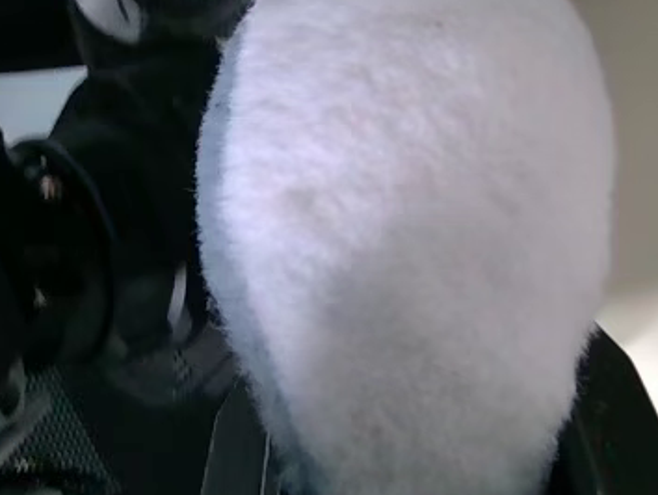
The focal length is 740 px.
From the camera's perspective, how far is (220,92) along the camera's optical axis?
66mm

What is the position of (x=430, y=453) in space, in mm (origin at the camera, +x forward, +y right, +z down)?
(61, 8, 17)

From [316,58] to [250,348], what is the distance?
26 mm

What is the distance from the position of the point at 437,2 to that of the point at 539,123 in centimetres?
1.4

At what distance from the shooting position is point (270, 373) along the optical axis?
6.3 centimetres

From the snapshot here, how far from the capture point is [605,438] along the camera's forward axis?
6.3 cm

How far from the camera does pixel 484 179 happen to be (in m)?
0.06

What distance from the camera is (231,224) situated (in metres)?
0.06

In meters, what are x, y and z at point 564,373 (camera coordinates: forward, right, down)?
(0.064, 0.020, 0.011)

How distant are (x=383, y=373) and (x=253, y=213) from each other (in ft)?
0.06

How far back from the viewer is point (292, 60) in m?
0.06

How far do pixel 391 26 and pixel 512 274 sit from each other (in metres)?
0.02

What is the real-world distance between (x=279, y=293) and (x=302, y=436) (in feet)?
0.04

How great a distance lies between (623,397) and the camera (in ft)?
0.22

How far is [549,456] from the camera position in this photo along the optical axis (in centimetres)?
6.4

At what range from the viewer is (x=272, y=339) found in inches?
2.43

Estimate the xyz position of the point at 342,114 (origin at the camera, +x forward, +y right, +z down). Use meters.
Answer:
(0.060, 0.001, -0.011)

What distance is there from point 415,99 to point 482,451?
0.03 meters
